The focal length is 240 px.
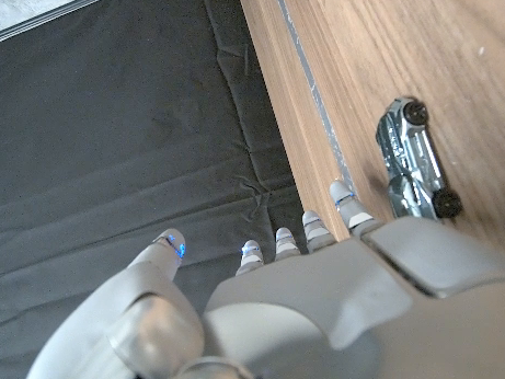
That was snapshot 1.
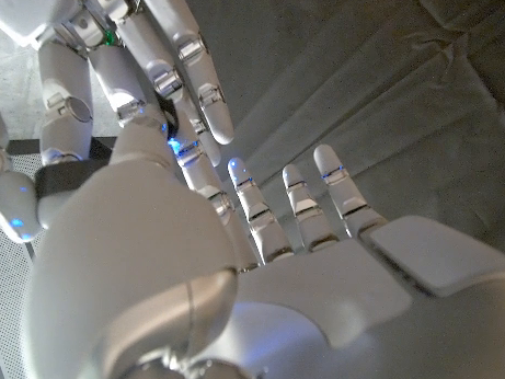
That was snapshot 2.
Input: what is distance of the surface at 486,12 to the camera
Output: The photo places the surface at 486,12 at a depth of 393 millimetres.
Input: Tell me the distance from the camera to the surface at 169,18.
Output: In camera coordinates, the surface at 169,18 has a depth of 138 millimetres.
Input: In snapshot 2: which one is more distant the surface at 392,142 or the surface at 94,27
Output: Out of the surface at 392,142 and the surface at 94,27, the one further from the camera is the surface at 392,142.
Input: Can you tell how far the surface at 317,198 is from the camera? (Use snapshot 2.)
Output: The distance between the camera and the surface at 317,198 comes out to 560 millimetres.
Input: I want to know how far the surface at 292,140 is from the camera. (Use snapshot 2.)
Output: Looking through the camera, the surface at 292,140 is about 585 millimetres away.
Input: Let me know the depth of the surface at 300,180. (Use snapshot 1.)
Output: The camera is separated from the surface at 300,180 by 459 millimetres.
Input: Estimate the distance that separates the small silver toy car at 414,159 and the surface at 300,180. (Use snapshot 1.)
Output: The estimated distance from the surface at 300,180 to the small silver toy car at 414,159 is 329 millimetres.
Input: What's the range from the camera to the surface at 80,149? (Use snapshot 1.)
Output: The z-distance from the camera to the surface at 80,149 is 618 millimetres.
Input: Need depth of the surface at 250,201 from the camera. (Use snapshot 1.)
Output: In camera coordinates, the surface at 250,201 has a depth of 549 millimetres.
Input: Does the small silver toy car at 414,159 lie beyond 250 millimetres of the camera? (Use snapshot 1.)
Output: no
